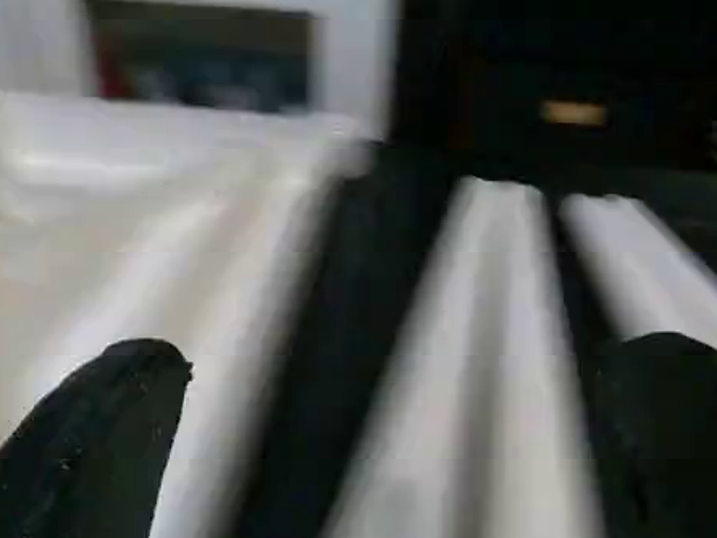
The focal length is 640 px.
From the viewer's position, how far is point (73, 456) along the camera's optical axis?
0.217ft

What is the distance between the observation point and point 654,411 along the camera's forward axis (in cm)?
8.6

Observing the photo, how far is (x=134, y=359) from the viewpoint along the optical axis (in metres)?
0.09

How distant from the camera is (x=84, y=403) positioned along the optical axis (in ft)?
0.24

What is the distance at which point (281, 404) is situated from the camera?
32.7 cm

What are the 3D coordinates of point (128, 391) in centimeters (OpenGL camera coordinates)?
(-2.9, -1.5, -7.8)

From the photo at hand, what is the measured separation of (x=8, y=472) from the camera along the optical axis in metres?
0.06

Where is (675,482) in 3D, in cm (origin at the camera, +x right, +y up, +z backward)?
(4.0, -2.7, -8.0)

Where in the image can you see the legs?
(473, 451)

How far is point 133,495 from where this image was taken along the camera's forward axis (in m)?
0.08

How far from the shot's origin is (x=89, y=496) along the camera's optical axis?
68 mm
